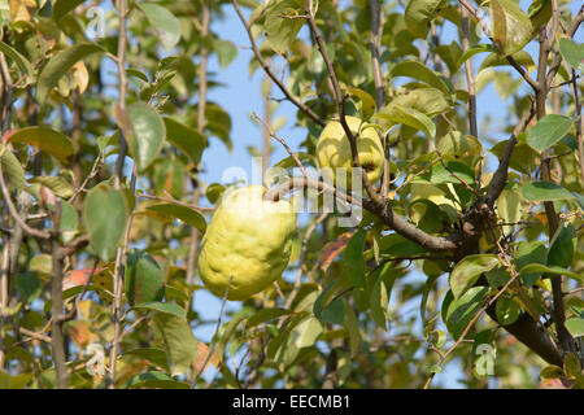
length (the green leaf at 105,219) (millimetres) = 64
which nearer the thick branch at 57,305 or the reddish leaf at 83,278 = thick branch
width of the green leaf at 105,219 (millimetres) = 36
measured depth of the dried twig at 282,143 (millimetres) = 1152
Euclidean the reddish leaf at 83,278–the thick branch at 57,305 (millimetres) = 417
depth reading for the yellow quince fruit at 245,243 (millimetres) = 1170
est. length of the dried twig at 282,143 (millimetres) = 87
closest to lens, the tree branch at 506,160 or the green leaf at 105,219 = green leaf
